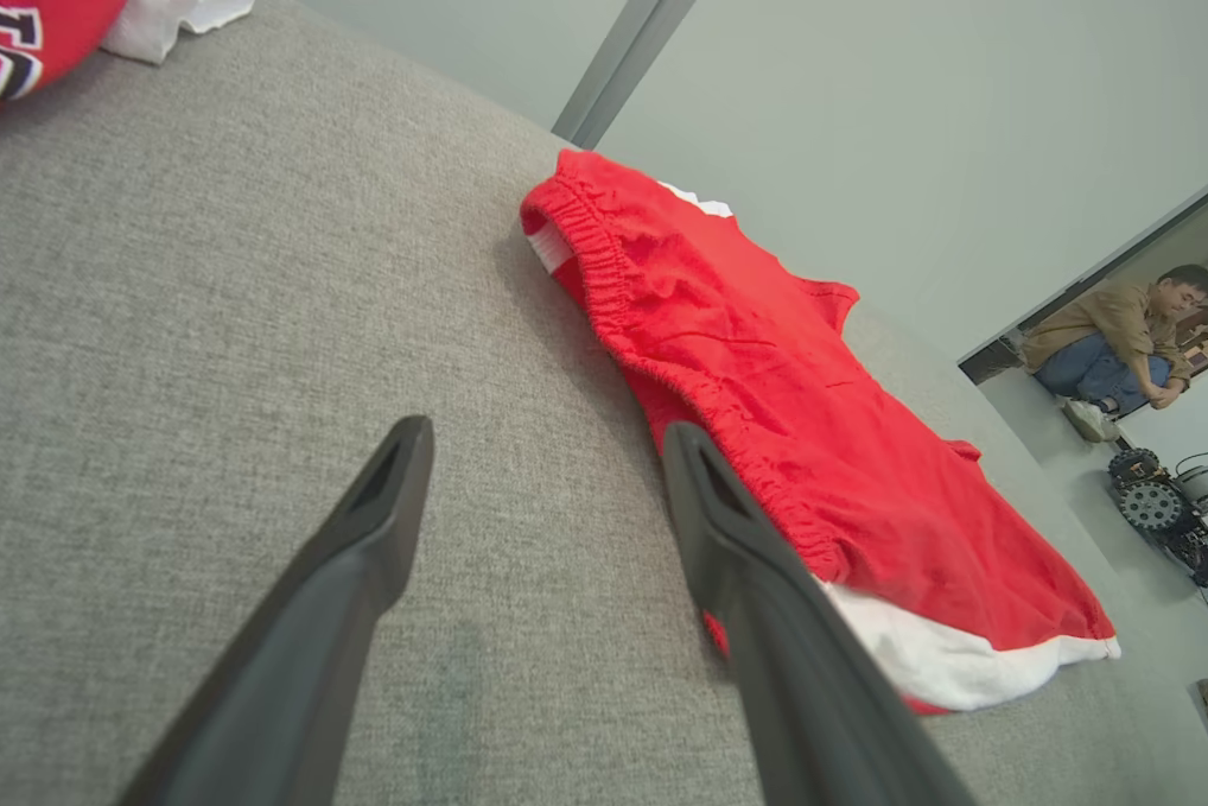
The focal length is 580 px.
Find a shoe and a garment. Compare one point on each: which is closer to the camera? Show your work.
Shoe: at (1097, 429), depth: about 256.7 cm
Garment: at (960, 597), depth: about 21.3 cm
Comparison: 21.3 < 256.7
Closer: garment
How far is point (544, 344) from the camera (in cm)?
21.1
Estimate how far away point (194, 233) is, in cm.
16.0
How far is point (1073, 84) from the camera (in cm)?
71.4
